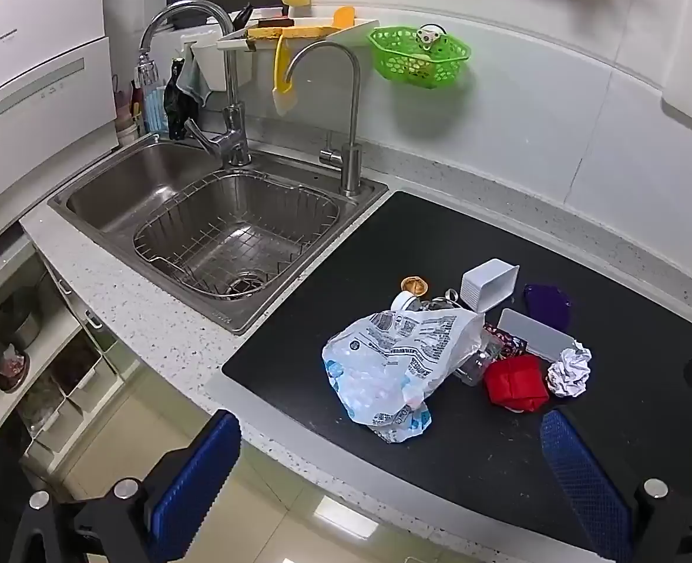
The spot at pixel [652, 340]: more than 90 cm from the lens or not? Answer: no
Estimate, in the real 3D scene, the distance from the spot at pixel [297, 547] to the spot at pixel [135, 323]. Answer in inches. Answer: 33.9 in
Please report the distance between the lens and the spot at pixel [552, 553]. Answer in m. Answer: 0.222 m
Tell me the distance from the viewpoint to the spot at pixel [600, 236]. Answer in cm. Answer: 51.5 cm
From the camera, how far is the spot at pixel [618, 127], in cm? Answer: 40.3 cm
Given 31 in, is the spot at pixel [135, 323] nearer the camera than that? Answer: yes
